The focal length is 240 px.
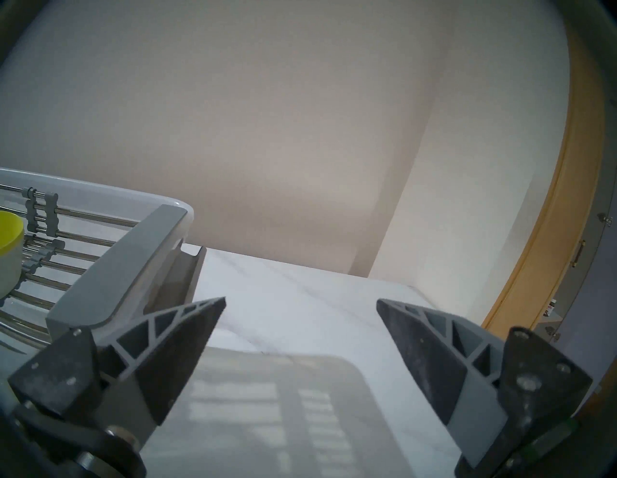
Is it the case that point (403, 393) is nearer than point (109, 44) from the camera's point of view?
Yes

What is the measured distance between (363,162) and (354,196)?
14.9 centimetres

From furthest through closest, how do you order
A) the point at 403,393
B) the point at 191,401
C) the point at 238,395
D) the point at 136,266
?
the point at 403,393 → the point at 238,395 → the point at 191,401 → the point at 136,266

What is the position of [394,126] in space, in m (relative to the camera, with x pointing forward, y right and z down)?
(0.945, 0.378, -0.462)

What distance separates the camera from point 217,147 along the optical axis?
85.1cm

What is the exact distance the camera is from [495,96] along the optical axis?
0.648m

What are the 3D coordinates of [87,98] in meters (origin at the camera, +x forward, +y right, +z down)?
(0.677, -0.807, -0.514)

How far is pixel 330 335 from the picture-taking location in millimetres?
503

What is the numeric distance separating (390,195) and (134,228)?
1034 mm

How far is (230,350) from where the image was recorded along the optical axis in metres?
0.389

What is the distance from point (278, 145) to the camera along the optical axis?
0.890 m

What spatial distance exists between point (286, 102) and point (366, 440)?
3.194 ft

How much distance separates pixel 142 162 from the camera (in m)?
0.816

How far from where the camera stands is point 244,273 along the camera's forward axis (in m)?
0.643

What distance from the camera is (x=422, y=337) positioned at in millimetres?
78

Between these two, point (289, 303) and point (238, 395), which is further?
point (289, 303)

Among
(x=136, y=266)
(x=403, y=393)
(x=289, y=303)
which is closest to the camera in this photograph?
(x=136, y=266)

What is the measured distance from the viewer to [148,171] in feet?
2.729

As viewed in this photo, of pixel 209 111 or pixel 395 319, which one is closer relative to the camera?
pixel 395 319

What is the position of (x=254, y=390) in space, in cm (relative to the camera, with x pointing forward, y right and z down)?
(33.1, -7.5, 23.3)

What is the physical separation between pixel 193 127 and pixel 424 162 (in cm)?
92.9

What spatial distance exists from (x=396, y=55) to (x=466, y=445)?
1.156m

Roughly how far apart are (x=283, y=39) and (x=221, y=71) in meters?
0.249
